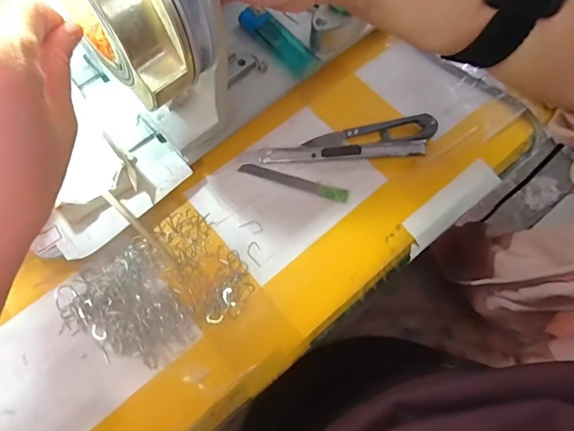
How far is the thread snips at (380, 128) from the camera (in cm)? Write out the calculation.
Edges: (303, 143), (434, 134)
Actual span: about 10.0 cm
Apparent span = sqrt((434 - 303)^2 + (143 - 134)^2) = 131 px
Focal length: about 450 px
Distance from the camera = focal length * actual span / apparent span = 450 * 10.0 / 131 = 34.4 cm
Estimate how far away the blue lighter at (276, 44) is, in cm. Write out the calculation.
Edges: (244, 9), (312, 72)
Actual span: about 7.3 cm
Apparent span = sqrt((312 - 244)^2 + (72 - 9)^2) = 93 px
Distance from the camera = focal length * actual span / apparent span = 450 * 7.3 / 93 = 35.3 cm
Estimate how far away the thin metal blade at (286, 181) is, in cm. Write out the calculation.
Edges: (238, 167), (348, 197)
Actual span: about 8.5 cm
Apparent span = sqrt((348 - 238)^2 + (197 - 167)^2) = 114 px
Distance from the camera = focal length * actual span / apparent span = 450 * 8.5 / 114 = 33.6 cm
